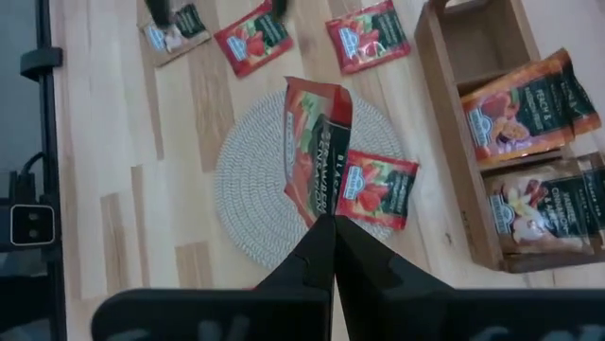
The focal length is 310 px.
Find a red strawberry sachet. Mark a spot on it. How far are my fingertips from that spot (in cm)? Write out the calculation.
Where the fingertips would meet: at (333, 225), depth ≈ 10.9 cm
Red strawberry sachet: at (255, 39), depth ≈ 35.0 cm
Forward = object depth - fingertip depth = 35.0 - 10.9 = 24.1 cm
Right of the fingertips ≈ -6.5 cm
Down from the fingertips ≈ -17.1 cm
Total distance = sqrt(forward^2 + right^2 + down^2) = sqrt(24.1^2 + (-6.5)^2 + (-17.1)^2) = 30.3 cm
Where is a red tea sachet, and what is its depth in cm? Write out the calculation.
Pixel: (379, 175)
Edge pixels: (369, 222), (383, 157)
Apparent size = sqrt((383 - 369)^2 + (222 - 157)^2) = 66 px
True size ≈ 6.4 cm
Distance = focal length * true size / apparent size = 310 * 6.4 / 66 = 30.1 cm
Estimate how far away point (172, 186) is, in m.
0.34
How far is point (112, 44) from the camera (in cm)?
38.5
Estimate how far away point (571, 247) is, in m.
0.22
